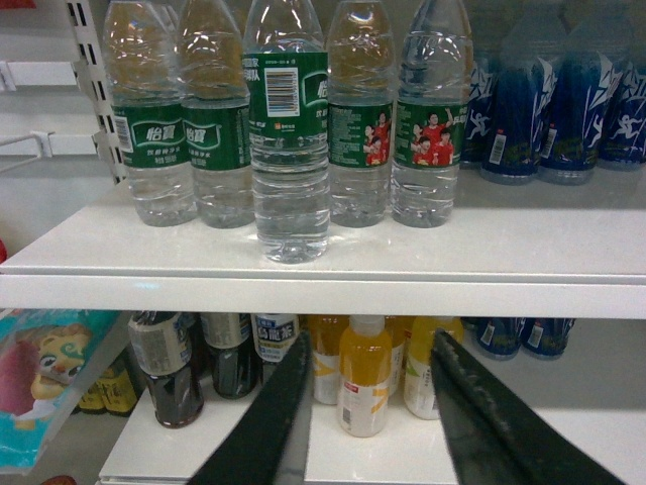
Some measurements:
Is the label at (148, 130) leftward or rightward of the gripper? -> left
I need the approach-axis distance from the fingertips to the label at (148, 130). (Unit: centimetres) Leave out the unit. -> 28.7
